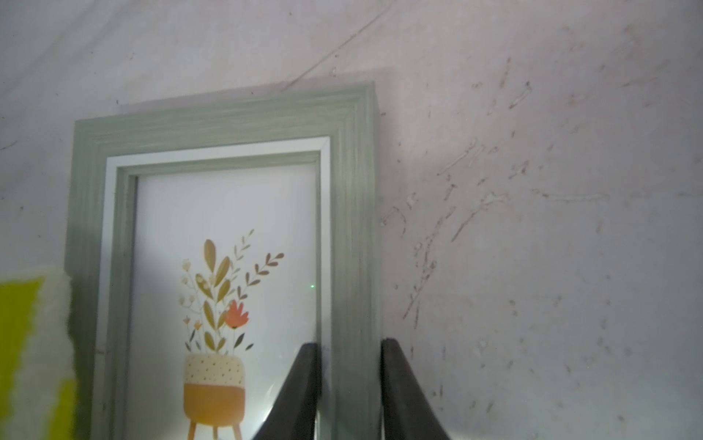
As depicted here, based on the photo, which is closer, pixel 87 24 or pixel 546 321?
pixel 546 321

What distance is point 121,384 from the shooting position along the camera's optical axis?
112mm

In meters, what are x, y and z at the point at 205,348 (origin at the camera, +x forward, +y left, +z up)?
(0.108, 0.062, -0.054)

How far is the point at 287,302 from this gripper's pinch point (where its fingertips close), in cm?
3.2

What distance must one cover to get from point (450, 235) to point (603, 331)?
59 millimetres

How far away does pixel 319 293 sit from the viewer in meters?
0.097

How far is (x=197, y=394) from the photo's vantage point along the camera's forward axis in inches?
4.27

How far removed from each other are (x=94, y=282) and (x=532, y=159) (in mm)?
193

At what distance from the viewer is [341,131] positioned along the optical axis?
0.323 ft

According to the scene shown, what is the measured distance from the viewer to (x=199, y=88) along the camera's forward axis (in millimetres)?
129

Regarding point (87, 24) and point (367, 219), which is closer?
point (367, 219)

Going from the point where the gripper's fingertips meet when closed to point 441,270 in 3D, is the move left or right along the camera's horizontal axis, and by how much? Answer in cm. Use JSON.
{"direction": "right", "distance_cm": 3.8}

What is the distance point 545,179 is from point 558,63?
0.140 feet

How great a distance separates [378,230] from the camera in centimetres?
9.7

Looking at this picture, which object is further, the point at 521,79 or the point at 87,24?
the point at 87,24

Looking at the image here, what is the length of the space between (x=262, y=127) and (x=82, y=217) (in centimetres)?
9.5

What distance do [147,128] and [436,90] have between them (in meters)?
0.128

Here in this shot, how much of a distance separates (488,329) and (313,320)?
0.069 metres

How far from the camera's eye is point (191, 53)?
0.430 feet

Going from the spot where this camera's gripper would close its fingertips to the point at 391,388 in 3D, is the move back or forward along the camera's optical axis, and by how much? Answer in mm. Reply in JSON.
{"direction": "back", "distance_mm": 25}

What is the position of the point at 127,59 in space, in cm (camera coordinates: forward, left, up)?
(14.1, 12.6, 8.4)

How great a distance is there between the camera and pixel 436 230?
0.102 m

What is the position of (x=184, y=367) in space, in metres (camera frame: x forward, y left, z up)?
(0.110, 0.072, -0.063)

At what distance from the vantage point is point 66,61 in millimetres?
154

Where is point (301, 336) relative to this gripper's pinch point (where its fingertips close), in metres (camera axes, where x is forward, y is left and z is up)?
(0.007, 0.020, 0.004)
